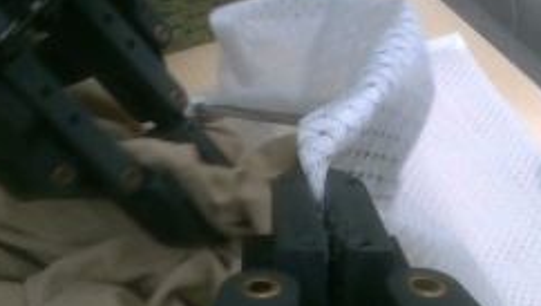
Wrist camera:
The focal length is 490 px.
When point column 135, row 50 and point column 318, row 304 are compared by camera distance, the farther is point column 135, row 50.
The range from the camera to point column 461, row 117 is 39 centimetres.
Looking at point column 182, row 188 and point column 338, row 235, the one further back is point column 182, row 188.
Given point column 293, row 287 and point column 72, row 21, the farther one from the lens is point column 72, row 21.
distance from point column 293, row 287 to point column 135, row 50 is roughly 12 centimetres
